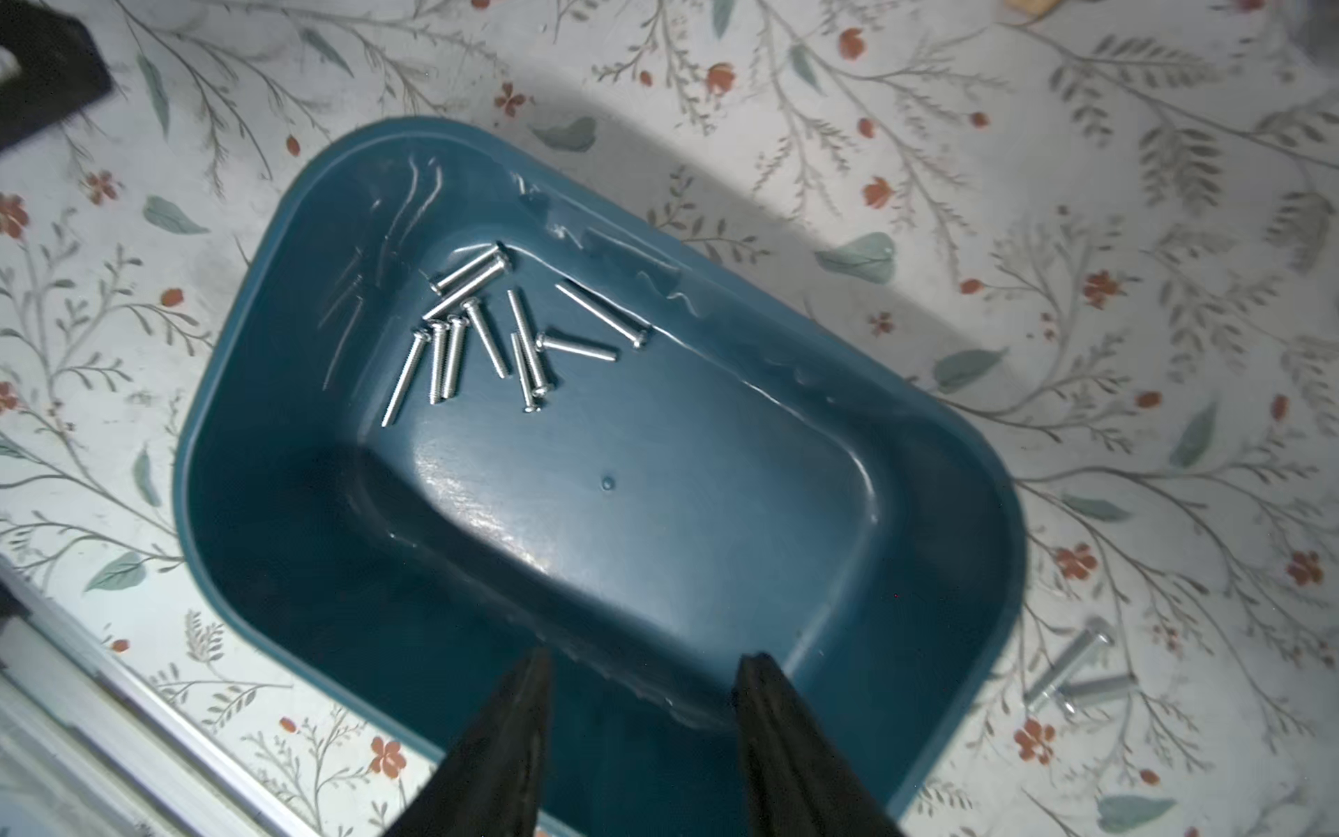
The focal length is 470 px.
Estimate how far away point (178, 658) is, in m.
0.223
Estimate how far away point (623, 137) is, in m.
0.197
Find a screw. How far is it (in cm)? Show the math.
Pixel: (420, 335)
Edges: (390, 423), (424, 330)
Size in pixels = √((424 − 390)² + (423 − 330)²) = 99 px
True size ≈ 4.2 cm
Distance = focal length × true size / size in pixels = 470 × 4.2 / 99 = 19.9 cm
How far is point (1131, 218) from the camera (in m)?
0.190
